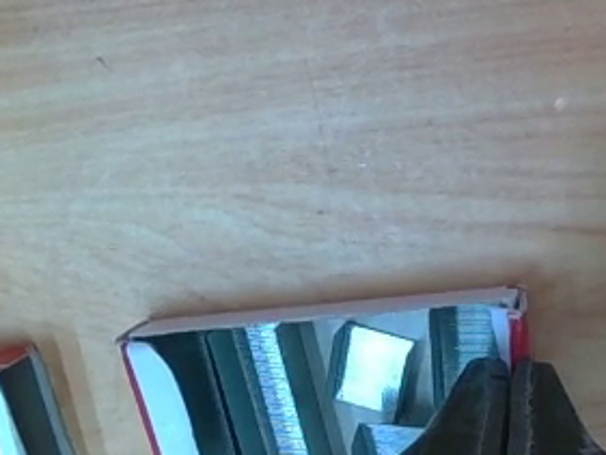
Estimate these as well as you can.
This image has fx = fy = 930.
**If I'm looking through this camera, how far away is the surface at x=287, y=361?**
Looks like 158 millimeters.

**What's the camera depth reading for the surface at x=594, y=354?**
It's about 143 millimeters away.

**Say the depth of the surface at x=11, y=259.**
178 millimeters.

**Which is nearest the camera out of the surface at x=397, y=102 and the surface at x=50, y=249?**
The surface at x=397, y=102 sits closer.

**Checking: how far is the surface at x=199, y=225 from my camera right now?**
Close to 162 millimeters.

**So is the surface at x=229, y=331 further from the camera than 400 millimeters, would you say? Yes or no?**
no

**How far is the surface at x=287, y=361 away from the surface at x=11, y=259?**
It comes to 55 millimeters.

